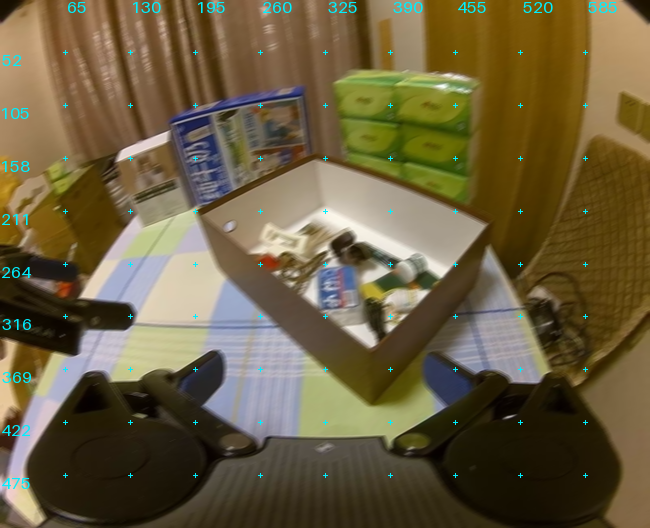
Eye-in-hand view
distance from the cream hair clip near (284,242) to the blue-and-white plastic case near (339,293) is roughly 5.9 inches
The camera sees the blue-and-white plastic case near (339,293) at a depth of 15.5 inches.
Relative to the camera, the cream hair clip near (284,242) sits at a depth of 19.2 inches.
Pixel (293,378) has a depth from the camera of 13.8 inches.
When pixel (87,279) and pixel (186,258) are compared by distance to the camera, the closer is pixel (186,258).
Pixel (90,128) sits 51.2 inches from the camera.
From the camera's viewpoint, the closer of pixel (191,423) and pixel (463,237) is pixel (191,423).
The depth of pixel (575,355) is 22.3 inches.
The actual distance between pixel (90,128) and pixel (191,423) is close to 84.0 inches.
